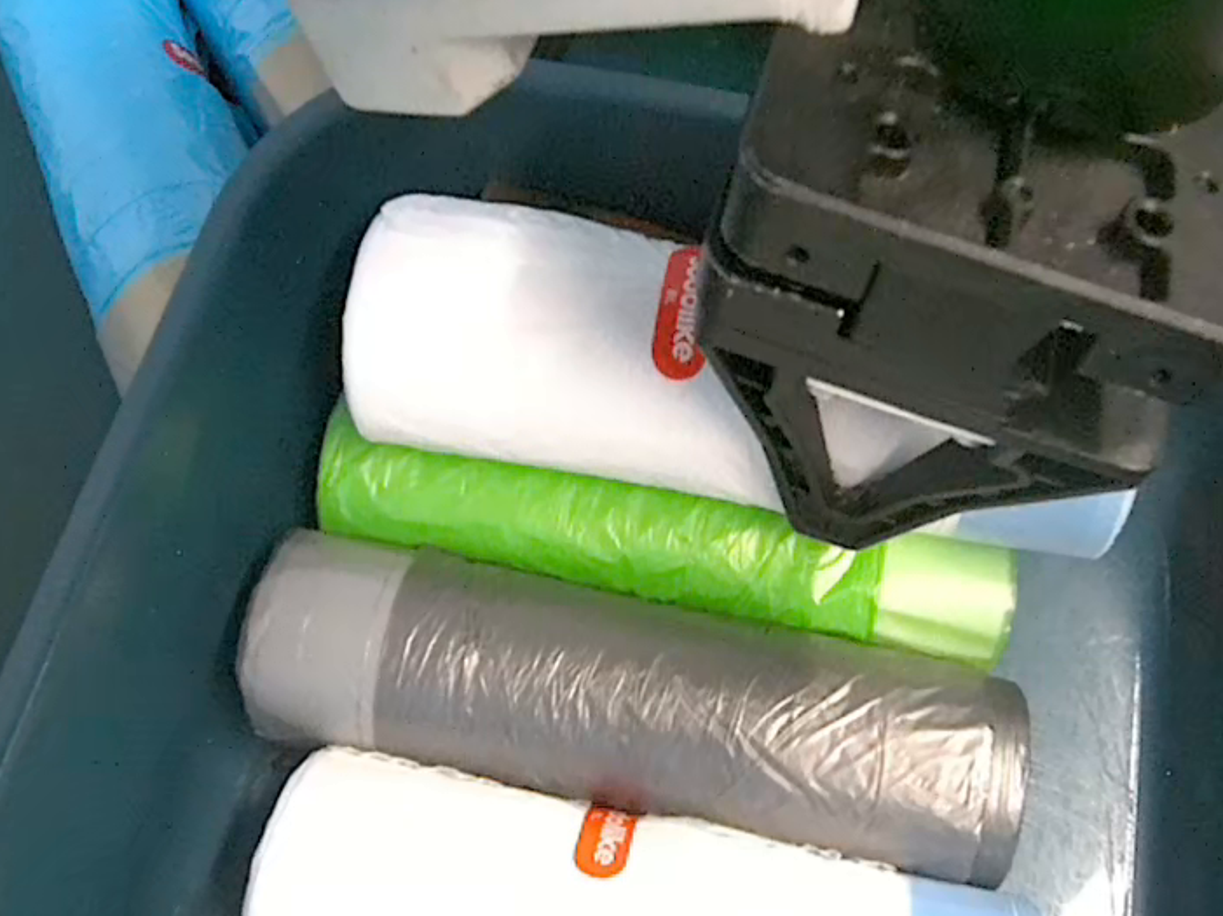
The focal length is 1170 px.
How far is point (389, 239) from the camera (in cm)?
22.2
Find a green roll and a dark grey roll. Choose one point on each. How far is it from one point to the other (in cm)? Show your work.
Green roll: at (662, 546), depth: about 24.3 cm
Dark grey roll: at (452, 662), depth: about 23.0 cm
Difference in the image plane: about 4.5 cm
Depth difference = 24.3 - 23.0 = 1.3 cm
Distance = sqrt(difference in the image plane^2 + depth difference^2) = sqrt(4.5^2 + 1.3^2) = 4.7 cm
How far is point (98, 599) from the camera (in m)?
0.211
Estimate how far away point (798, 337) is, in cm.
15.9
